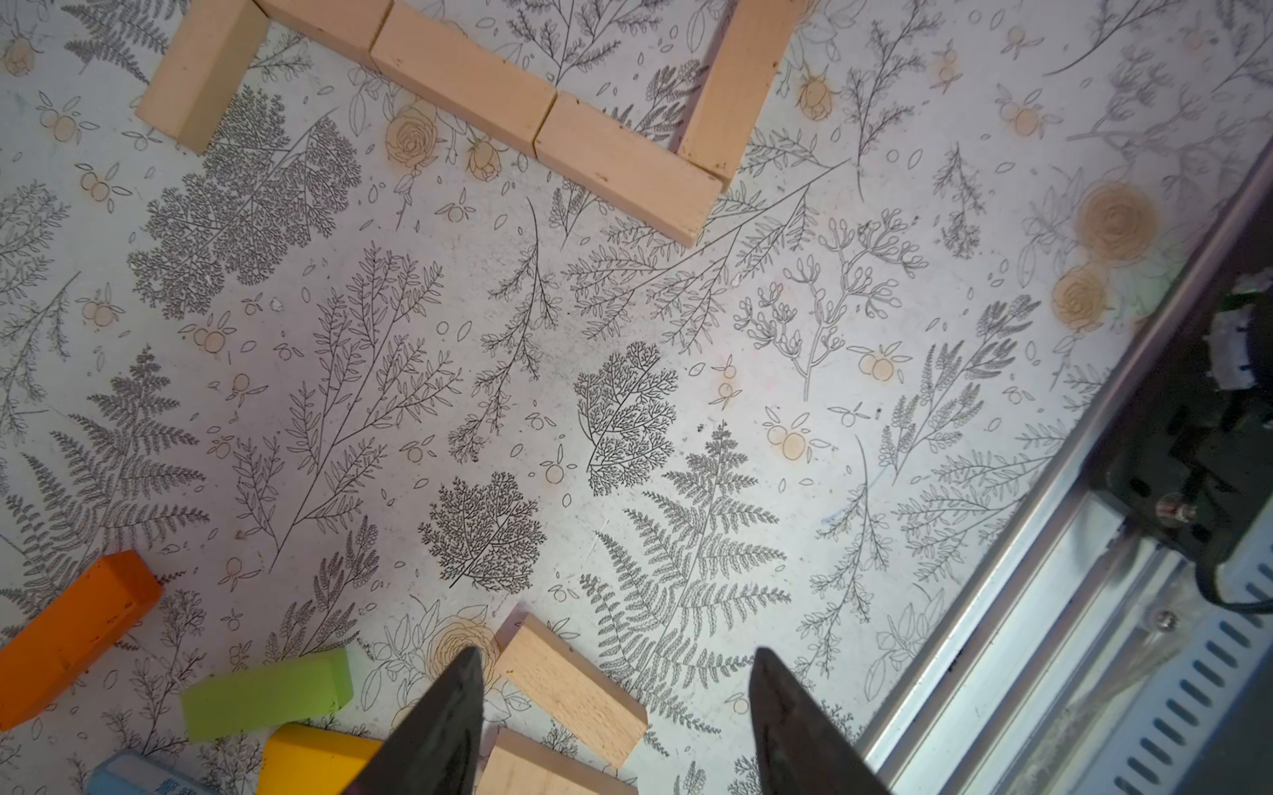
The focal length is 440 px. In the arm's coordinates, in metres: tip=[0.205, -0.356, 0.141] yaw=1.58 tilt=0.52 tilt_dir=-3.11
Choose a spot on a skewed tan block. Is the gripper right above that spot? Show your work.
Skewed tan block: at (550, 672)
Spot straight below the gripper: (623, 534)
Error right in the picture ≈ -0.035 m
Error up in the picture ≈ -0.058 m
Picture right, in the arm's axes = (cos(yaw), sin(yaw)) = (cos(1.58), sin(1.58)) = (-0.009, 1.000)
Picture up, in the arm's axes = (-sin(yaw), cos(yaw)) = (-1.000, -0.009)
Move = error right × picture right + error up × picture up = -0.035 × (-0.009, 1.000) + (-0.058) × (-1.000, -0.009) = (0.058, -0.034) m
Target = tip + move = (0.205, -0.356) + (0.058, -0.034) = (0.263, -0.390) m
Distance to move = √(0.058² + (-0.034)²) = 0.067 m
Lined up (within 0.02 m)? 0.067 ≥ 0.02, so no
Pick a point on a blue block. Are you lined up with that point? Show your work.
Blue block: at (126, 763)
Spot straight below the gripper: (623, 534)
Error right in the picture ≈ -0.246 m
Error up in the picture ≈ -0.103 m
Picture right, in the arm's axes = (cos(yaw), sin(yaw)) = (cos(1.58), sin(1.58)) = (-0.009, 1.000)
Picture up, in the arm's axes = (-sin(yaw), cos(yaw)) = (-1.000, -0.009)
Move = error right × picture right + error up × picture up = -0.246 × (-0.009, 1.000) + (-0.103) × (-1.000, -0.009) = (0.105, -0.245) m
Target = tip + move = (0.205, -0.356) + (0.105, -0.245) = (0.310, -0.601) m
Distance to move = √(0.105² + (-0.245)²) = 0.267 m
Lined up (within 0.02 m)? 0.267 ≥ 0.02, so no
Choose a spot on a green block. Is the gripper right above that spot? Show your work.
Green block: at (298, 688)
Spot straight below the gripper: (623, 534)
Error right in the picture ≈ -0.157 m
Error up in the picture ≈ -0.067 m
Picture right, in the arm's axes = (cos(yaw), sin(yaw)) = (cos(1.58), sin(1.58)) = (-0.009, 1.000)
Picture up, in the arm's axes = (-sin(yaw), cos(yaw)) = (-1.000, -0.009)
Move = error right × picture right + error up × picture up = -0.157 × (-0.009, 1.000) + (-0.067) × (-1.000, -0.009) = (0.068, -0.156) m
Target = tip + move = (0.205, -0.356) + (0.068, -0.156) = (0.273, -0.512) m
Distance to move = √(0.068² + (-0.156)²) = 0.170 m
Lined up (within 0.02 m)? 0.170 ≥ 0.02, so no
